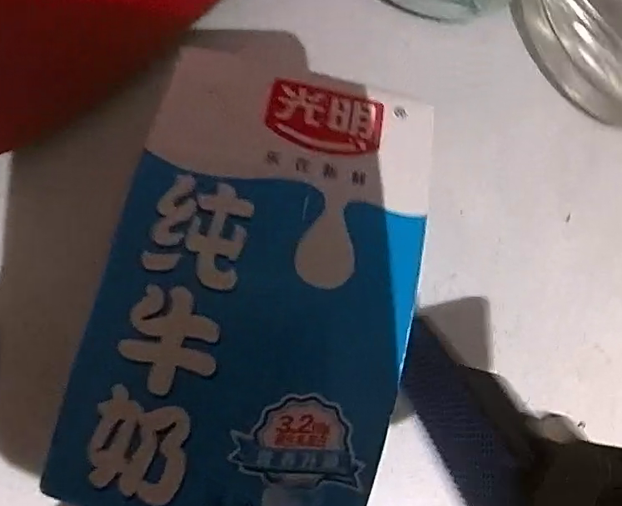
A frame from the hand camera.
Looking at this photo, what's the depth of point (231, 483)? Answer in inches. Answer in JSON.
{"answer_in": 3.2}
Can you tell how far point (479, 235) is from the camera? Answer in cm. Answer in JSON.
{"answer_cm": 15.8}
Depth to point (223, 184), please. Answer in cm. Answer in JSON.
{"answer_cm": 10.0}
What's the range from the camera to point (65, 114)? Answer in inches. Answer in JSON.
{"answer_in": 5.1}
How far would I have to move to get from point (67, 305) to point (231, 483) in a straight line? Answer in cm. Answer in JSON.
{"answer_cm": 7.7}
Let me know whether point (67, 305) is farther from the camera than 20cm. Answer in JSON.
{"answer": false}
